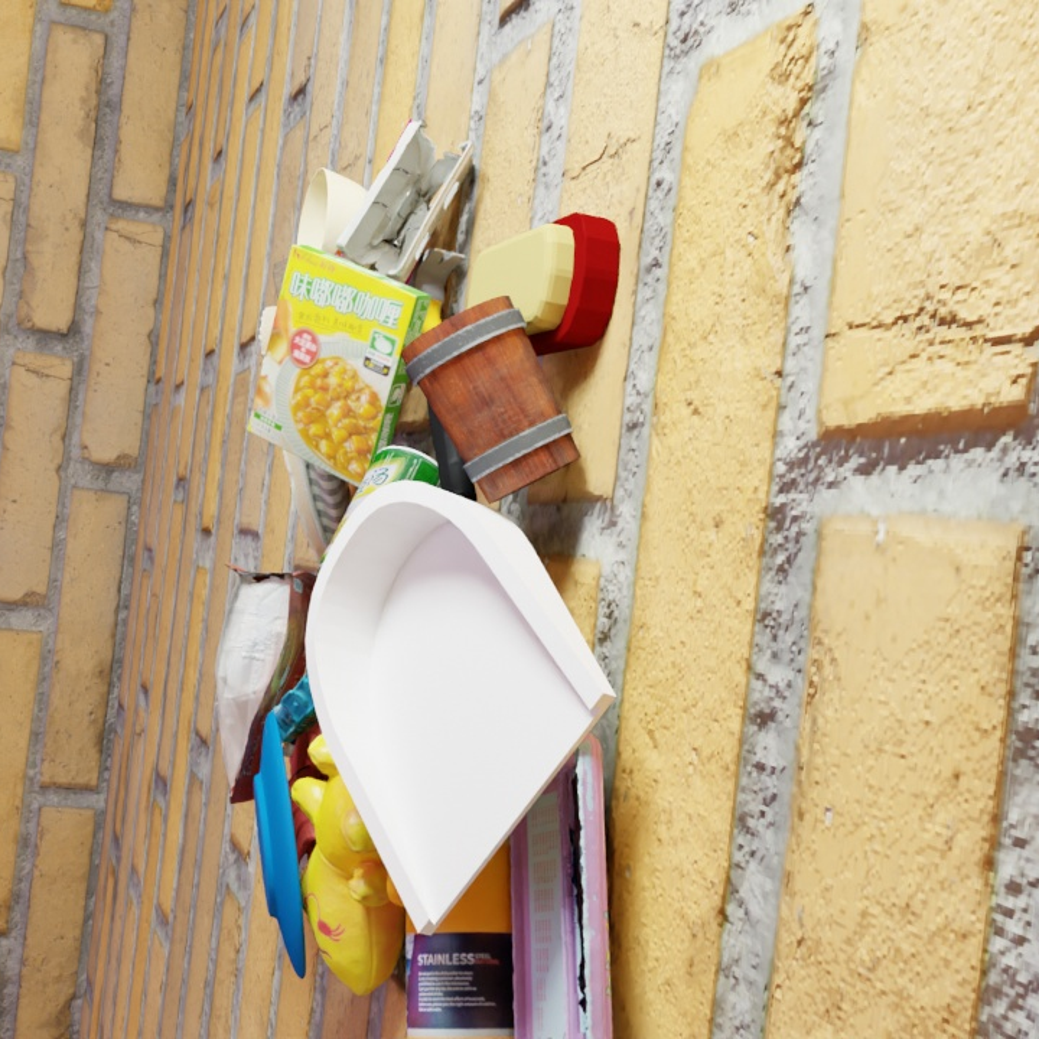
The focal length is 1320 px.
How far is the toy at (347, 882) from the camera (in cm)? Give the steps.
Opposite edges: (295, 781), (382, 984)
True span parallel to the image plane ≈ 17.3 cm
Span in pixels = √((382 − 295)² + (984 − 781)²) = 221 px
Depth = focal length × true span / span in pixels = 1320 × 17.3 / 221 = 103.3 cm
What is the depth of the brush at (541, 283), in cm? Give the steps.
Opposite edges: (466, 283), (617, 283)
True span parallel to the image plane ≈ 10.3 cm
Span in pixels = 617 − 466 = 151 px
Depth = focal length × true span / span in pixels = 1320 × 10.3 / 151 = 90.0 cm
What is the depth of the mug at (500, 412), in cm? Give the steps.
Opposite edges: (450, 316), (533, 483)
True span parallel to the image plane ≈ 12.1 cm
Span in pixels = √((533 − 450)² + (483 − 316)²) = 186 px
Depth = focal length × true span / span in pixels = 1320 × 12.1 / 186 = 85.9 cm
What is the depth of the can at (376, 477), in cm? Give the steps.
Opposite edges: (335, 529), (439, 477)
True span parallel to the image plane ≈ 9.1 cm
Span in pixels = √((439 − 335)² + (529 − 477)²) = 116 px
Depth = focal length × true span / span in pixels = 1320 × 9.1 / 116 = 103.6 cm
